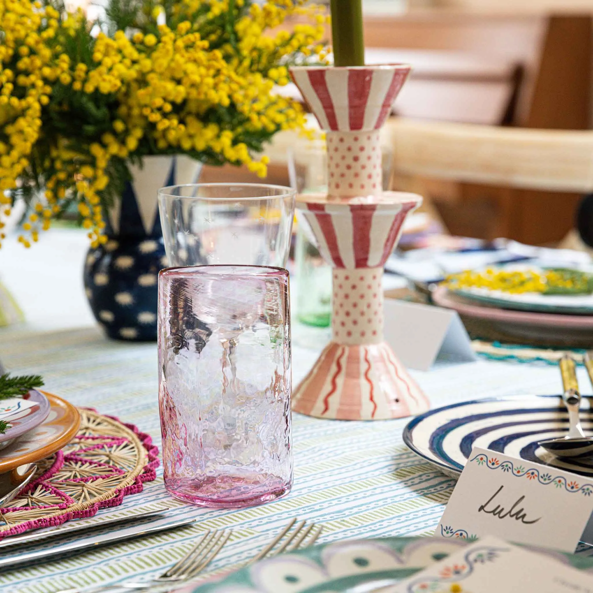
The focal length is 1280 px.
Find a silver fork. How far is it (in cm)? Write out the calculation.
Position in the image: (290, 539)
Endpoints: (247, 563), (322, 525)
Apparent size = sqrt((322 - 247)^2 + (563 - 525)^2) = 84 px
Real size: about 4.6 cm
Distance from the camera = focal length * real size / apparent size = 1280 * 4.6 / 84 = 70.1 cm
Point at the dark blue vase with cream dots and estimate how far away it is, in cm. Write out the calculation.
Position in the image: (133, 252)
Endpoints: (110, 336), (160, 156)
Apparent size = sqrt((160 - 110)^2 + (336 - 156)^2) = 187 px
Real size: about 16.3 cm
Distance from the camera = focal length * real size / apparent size = 1280 * 16.3 / 187 = 111.6 cm
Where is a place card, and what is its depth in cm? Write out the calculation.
Position in the image: (426, 334)
Endpoints: (385, 318), (474, 353)
Apparent size = sqrt((474 - 385)^2 + (353 - 318)^2) = 96 px
Real size: about 7.9 cm
Distance from the camera = focal length * real size / apparent size = 1280 * 7.9 / 96 = 105.3 cm
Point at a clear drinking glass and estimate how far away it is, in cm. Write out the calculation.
Position in the image: (226, 383)
Endpoints: (222, 265), (229, 505)
Apparent size = sqrt((229 - 222)^2 + (505 - 265)^2) = 240 px
Real size: about 14.0 cm
Distance from the camera = focal length * real size / apparent size = 1280 * 14.0 / 240 = 74.7 cm
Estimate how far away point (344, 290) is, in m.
0.912
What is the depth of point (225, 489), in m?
0.749
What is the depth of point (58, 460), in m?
0.779
